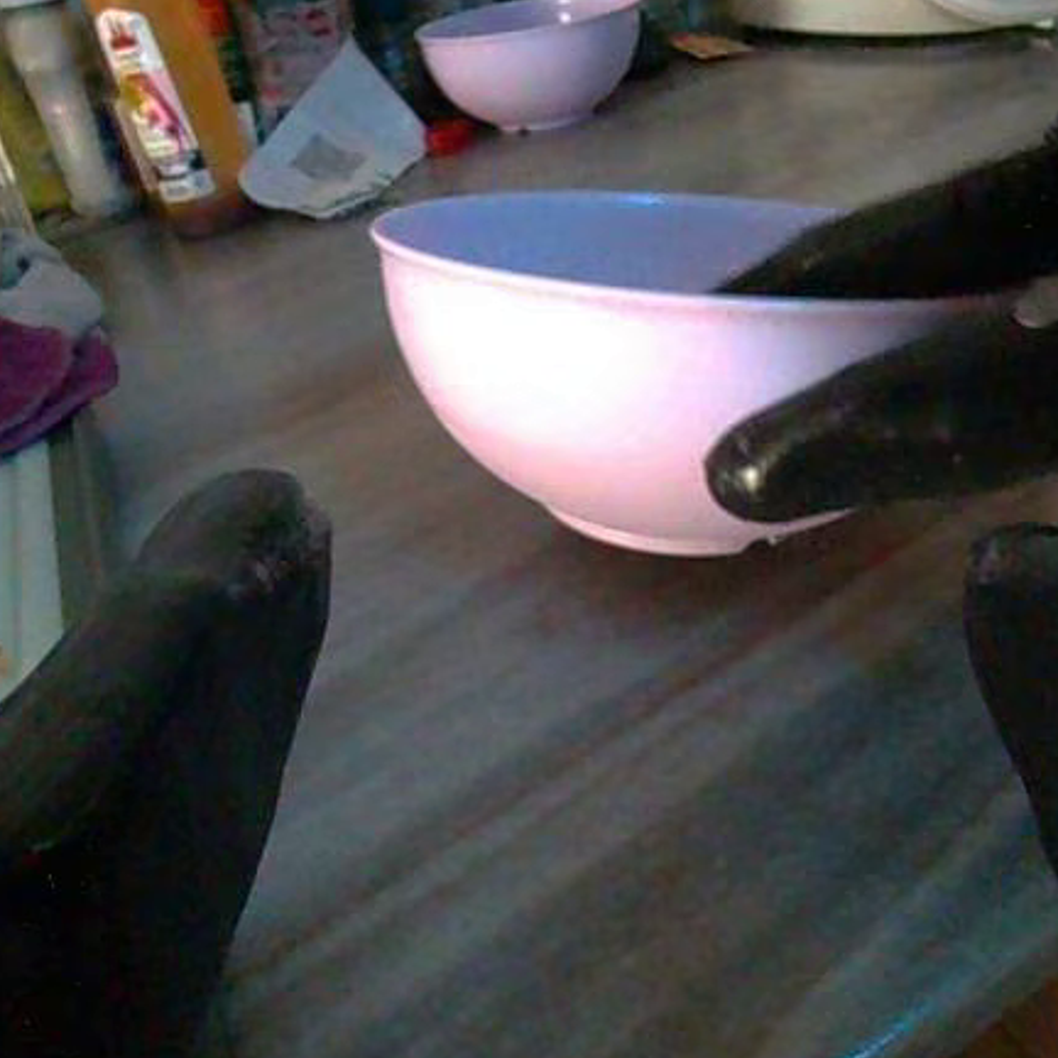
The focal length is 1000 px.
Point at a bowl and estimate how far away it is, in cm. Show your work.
Pixel: (530, 64)
Edge pixels: (435, 77), (634, 49)
Span in the image = sqrt((634 - 435)**2 + (77 - 49)**2) = 201 px
Physical span ~ 11.9 cm
Depth = focal length * physical span / span in the image = 1000 * 11.9 / 201 = 59.2 cm
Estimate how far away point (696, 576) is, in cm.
22.4
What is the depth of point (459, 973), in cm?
15.3
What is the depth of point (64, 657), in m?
0.07
